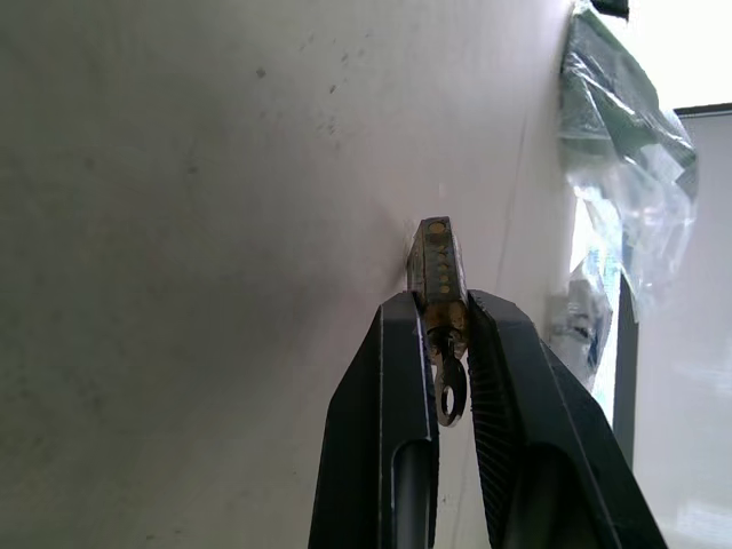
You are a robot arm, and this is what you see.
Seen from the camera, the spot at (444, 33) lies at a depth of 6.2 inches.
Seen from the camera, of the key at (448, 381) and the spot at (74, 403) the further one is the key at (448, 381).
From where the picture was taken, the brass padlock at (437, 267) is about 3.9 inches away.
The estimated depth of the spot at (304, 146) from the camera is 3.7 inches.
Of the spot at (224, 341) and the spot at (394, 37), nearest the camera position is the spot at (224, 341).
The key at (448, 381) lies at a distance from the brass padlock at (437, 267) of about 1.1 inches.
